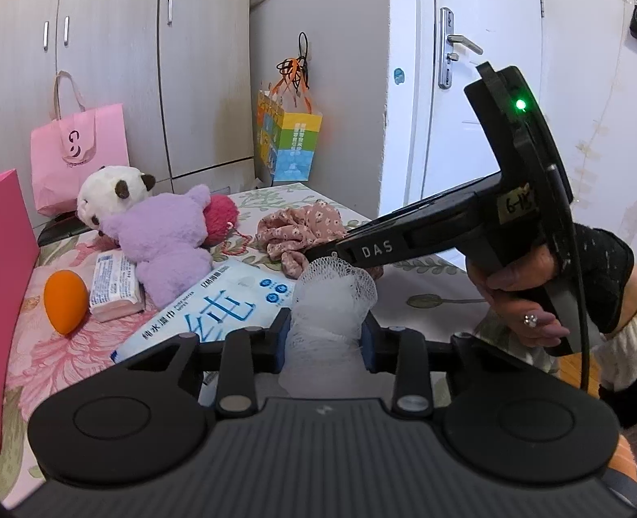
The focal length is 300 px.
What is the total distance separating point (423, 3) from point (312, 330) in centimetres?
73.4

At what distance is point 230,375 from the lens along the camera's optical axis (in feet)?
0.24

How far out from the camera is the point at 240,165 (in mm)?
1105

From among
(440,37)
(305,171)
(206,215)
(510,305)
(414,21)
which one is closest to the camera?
(510,305)

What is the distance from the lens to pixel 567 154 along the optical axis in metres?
0.93

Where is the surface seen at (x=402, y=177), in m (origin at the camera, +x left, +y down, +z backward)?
(-0.199, -0.192, -0.683)

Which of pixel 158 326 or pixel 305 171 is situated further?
pixel 305 171

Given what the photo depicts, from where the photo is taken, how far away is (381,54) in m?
0.52

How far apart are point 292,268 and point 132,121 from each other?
894 millimetres

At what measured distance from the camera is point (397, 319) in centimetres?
19.9

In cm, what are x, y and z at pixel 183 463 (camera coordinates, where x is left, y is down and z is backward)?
(2.5, 3.8, -4.2)

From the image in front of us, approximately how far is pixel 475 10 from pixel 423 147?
46.6 centimetres

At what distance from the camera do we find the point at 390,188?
2.236ft

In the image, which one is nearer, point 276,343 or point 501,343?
point 276,343

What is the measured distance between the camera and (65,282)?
165mm

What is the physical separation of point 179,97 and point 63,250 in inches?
30.78

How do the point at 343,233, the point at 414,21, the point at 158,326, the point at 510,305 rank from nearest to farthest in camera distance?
1. the point at 510,305
2. the point at 158,326
3. the point at 343,233
4. the point at 414,21

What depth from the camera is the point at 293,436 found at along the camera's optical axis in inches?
2.04

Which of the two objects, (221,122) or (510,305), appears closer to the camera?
(510,305)

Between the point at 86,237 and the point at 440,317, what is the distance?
0.38 metres

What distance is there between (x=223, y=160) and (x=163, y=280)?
3.158 ft

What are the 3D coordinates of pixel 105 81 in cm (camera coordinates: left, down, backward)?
(65.1, -52.5, -62.4)

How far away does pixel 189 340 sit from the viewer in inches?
3.58
